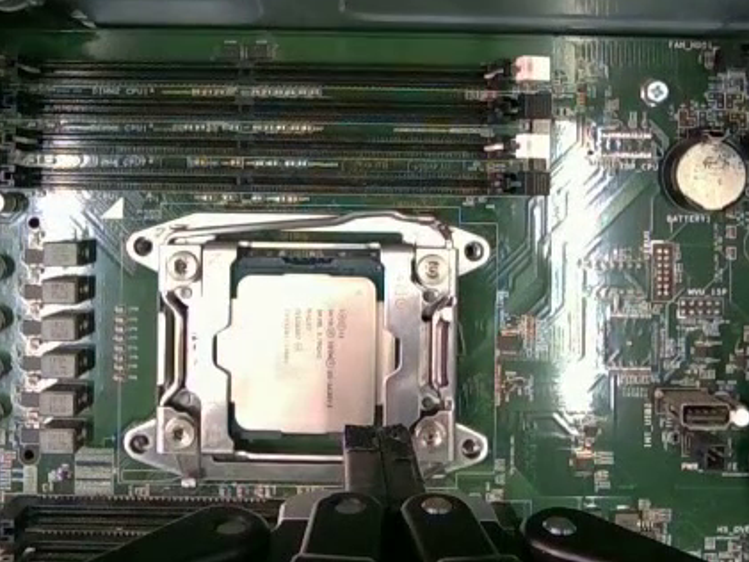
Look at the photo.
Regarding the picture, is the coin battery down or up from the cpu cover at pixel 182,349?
Up

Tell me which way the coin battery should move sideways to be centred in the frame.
Left

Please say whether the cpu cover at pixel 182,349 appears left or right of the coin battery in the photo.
Left

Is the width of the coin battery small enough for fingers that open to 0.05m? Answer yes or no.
Yes

